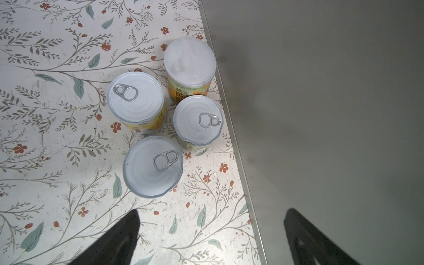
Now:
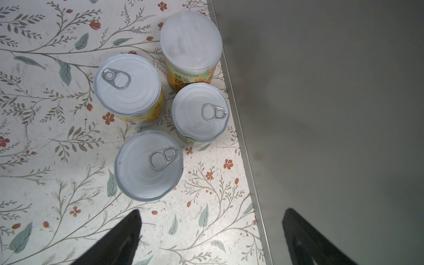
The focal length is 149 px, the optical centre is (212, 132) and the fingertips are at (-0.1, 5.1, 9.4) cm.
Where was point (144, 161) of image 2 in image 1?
[149, 163]
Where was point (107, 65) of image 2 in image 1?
[118, 81]
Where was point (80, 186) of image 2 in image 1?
[89, 188]
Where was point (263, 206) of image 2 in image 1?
[257, 207]
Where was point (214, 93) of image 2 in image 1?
[210, 104]
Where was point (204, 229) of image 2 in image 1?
[202, 229]
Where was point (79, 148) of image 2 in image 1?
[89, 154]
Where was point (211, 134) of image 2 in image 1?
[208, 139]
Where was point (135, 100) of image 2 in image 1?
[141, 110]
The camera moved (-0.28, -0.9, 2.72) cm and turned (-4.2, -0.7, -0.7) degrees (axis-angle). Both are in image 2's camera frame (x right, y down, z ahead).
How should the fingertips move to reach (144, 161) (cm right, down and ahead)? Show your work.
In image 1: (149, 163)
Lens distortion: small, but non-square pixels can throw off triangulation
Depth by eye ≈ 17.0 cm
Right of the camera ≈ -7.7 cm
Down from the camera ≈ 3.1 cm
From the fingertips = (right, down, depth) - fingertips = (-7.7, 3.1, 17.0) - (-0.1, 5.1, 9.4) = (-7.6, -2.0, 7.6) cm
If I closed now, would that point be between the fingertips? no
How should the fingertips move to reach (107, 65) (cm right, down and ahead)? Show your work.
In image 1: (118, 81)
Lens distortion: small
Corrected for the turn = (118, 81) rotated by (4.2, 0.7, 0.7) degrees = (119, 68)
Disparity in x = 119 - 107 = 12 px
Pixels from centre = 119 - 212 = -93 px
Depth = (focal length × move right - pixels from centre × move ahead) / disparity = (149 × (-0.28) - (-93) × 2.72) / 12 = (-41.72 - (-252.96)) / 12 = 211.24 / 12 = 17.6 cm
Right of the camera ≈ -12.4 cm
Down from the camera ≈ -7.4 cm
From the fingertips = (right, down, depth) - fingertips = (-12.4, -7.4, 17.6) - (-0.1, 5.1, 9.4) = (-12.3, -12.5, 8.2) cm
If I closed now, would that point be between the fingertips? no
